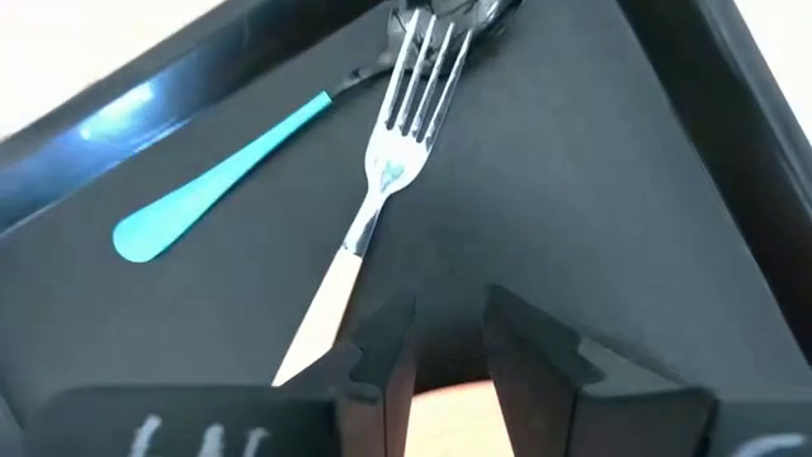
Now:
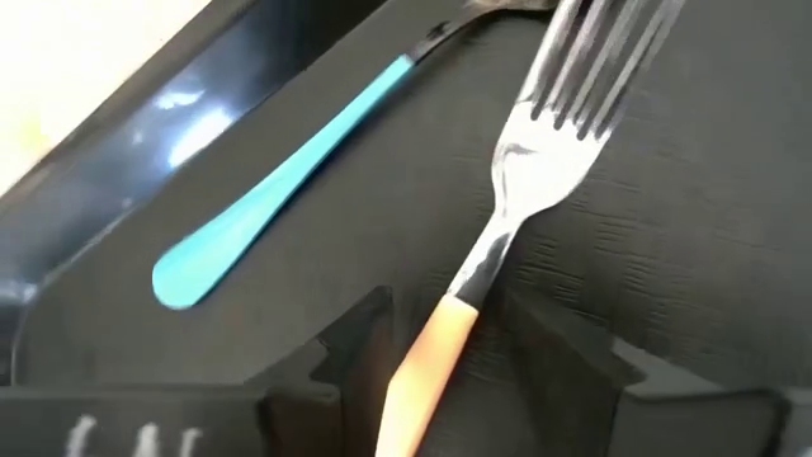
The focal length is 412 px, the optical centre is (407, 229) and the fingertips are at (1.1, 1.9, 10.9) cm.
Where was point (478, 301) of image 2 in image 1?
[362, 251]
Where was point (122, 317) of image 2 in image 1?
[84, 270]
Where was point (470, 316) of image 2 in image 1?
[356, 263]
